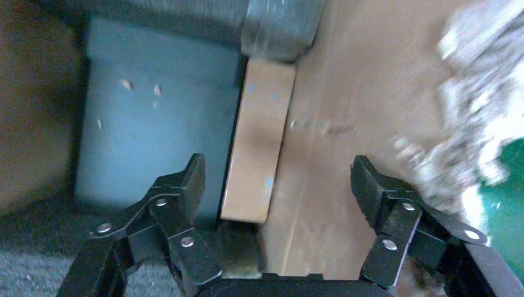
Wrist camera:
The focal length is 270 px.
Question: width of the box seen at (257, 148), in cm?
Answer: 5.1

Question: how long is the box seen at (257, 148)
(in cm)
Answer: 17.6

Question: What's the distance to the box seen at (257, 148) from the camera position, in cm?
Answer: 29.2

